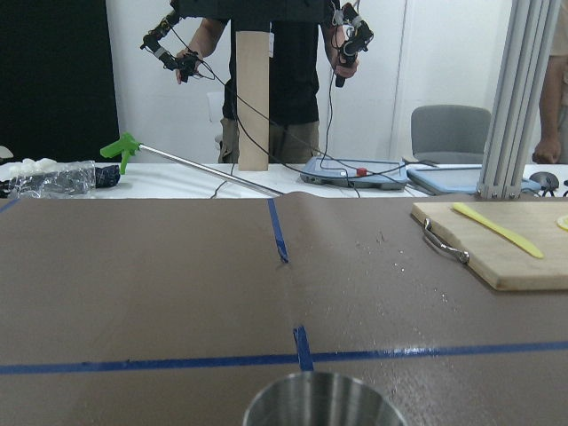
Tell me the distance between the camera and point (x=5, y=171). 45.9 inches
Camera distance of point (x=361, y=169)? 44.7 inches
dist point (x=234, y=347) to point (x=361, y=169)? 34.4 inches
What's the camera's distance to point (x=232, y=90)? 49.9 inches
Using depth, how far is point (x=232, y=90) from point (x=5, y=171)? 27.2 inches
Which is the more distant of point (x=234, y=347) and point (x=250, y=163)? point (x=250, y=163)
how far away is point (x=122, y=166) from the camera in this shot 46.5 inches
distance from camera to point (x=422, y=34)? 97.0 inches
